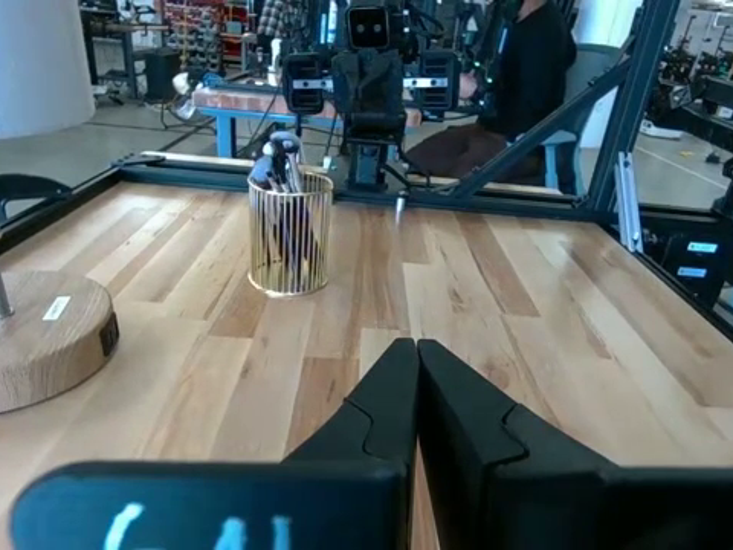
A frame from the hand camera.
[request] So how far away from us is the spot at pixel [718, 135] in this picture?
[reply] 30.6 inches
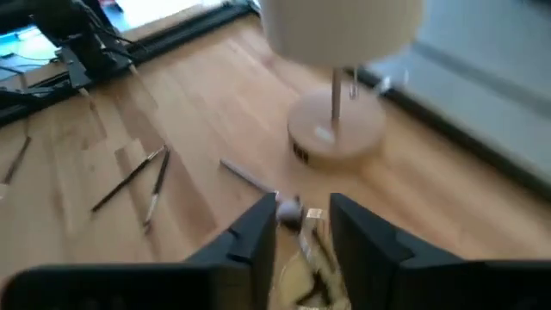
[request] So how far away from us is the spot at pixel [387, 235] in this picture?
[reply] 2.8 inches
